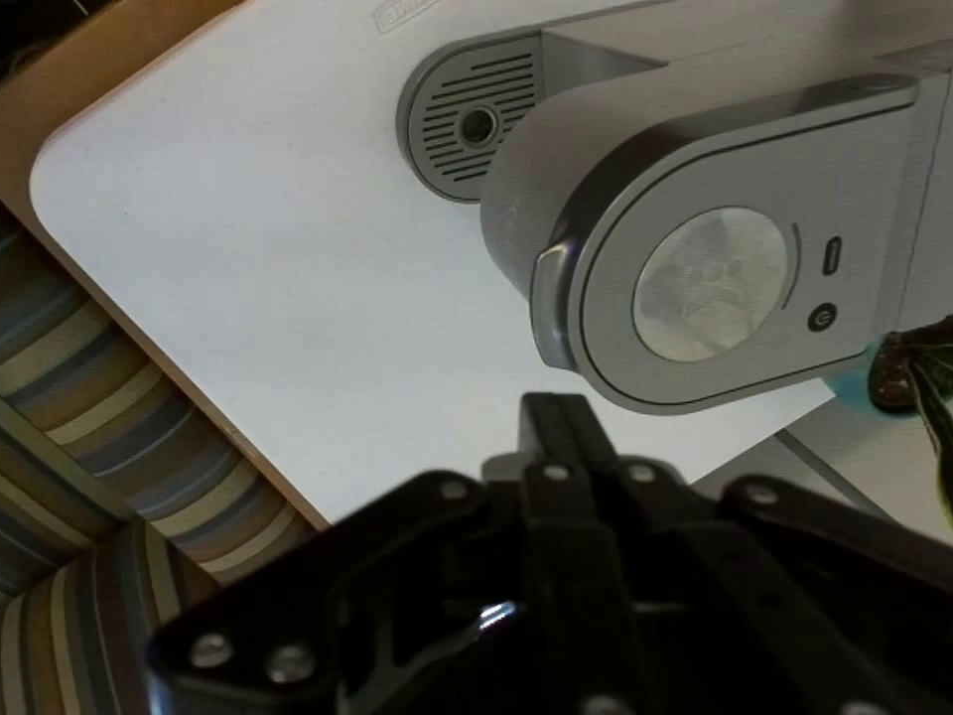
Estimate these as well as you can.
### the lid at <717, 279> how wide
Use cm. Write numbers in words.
six centimetres

